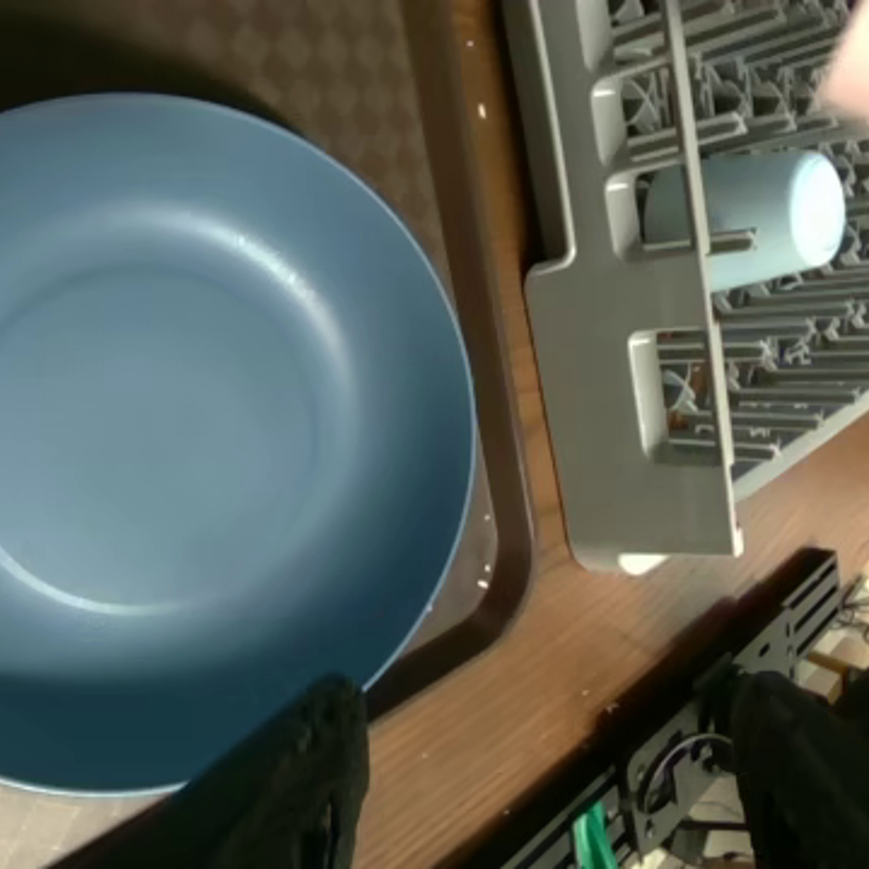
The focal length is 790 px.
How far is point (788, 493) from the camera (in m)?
0.616
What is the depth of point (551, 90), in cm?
34.8
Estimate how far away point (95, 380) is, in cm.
25.0
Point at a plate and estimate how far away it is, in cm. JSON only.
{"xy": [105, 435], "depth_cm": 25.3}
